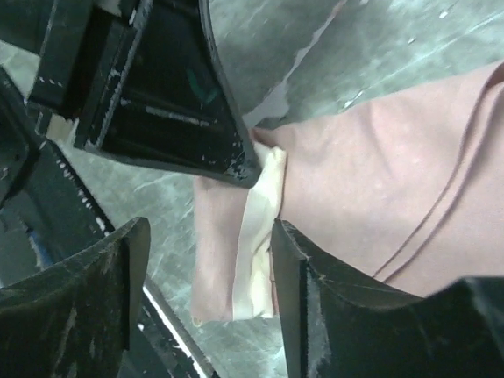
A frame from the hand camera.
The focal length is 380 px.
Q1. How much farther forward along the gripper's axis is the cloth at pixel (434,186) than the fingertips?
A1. Approx. 0.019 meters

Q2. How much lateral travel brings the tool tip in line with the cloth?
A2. Right: 0.093 meters

